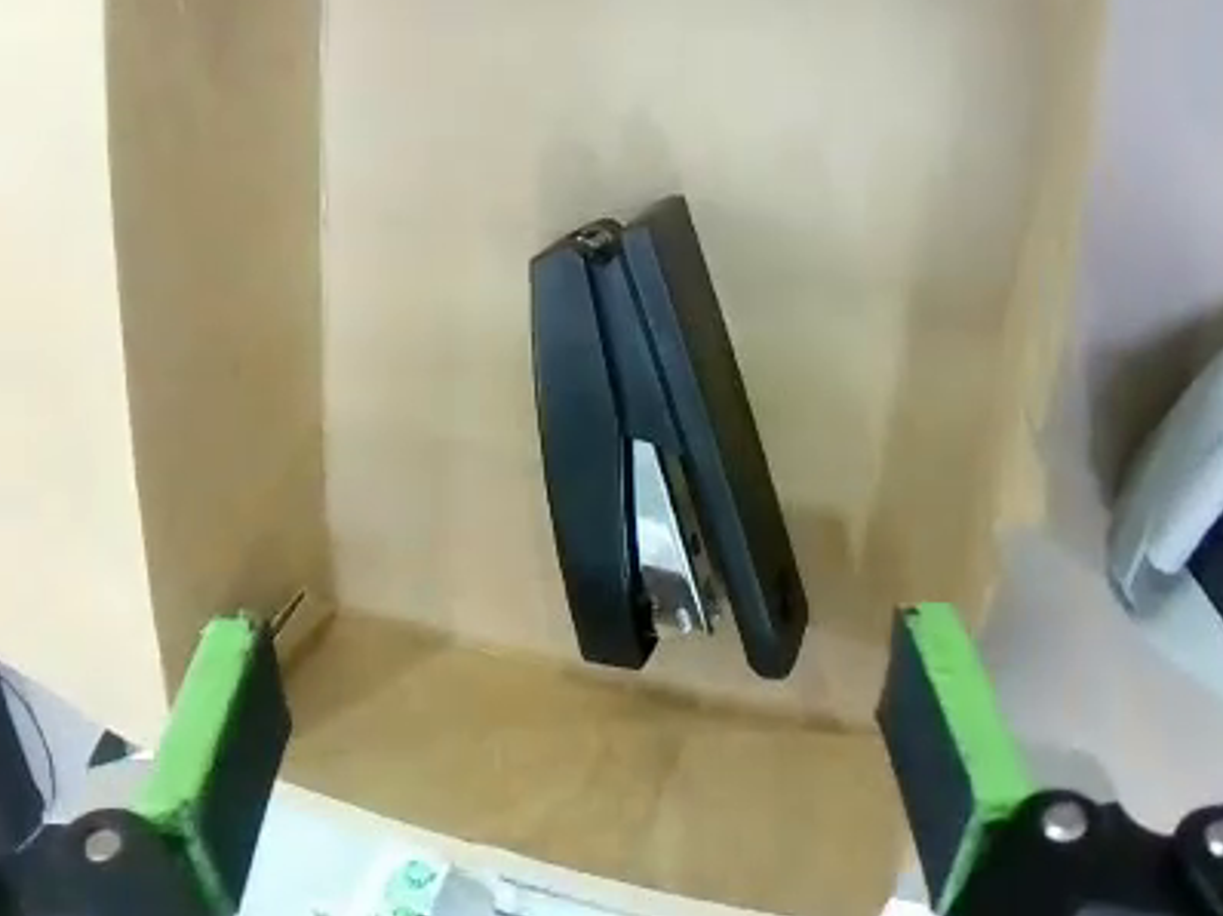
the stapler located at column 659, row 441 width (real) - 5.2 centimetres.
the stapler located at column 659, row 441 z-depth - 25.5 centimetres.
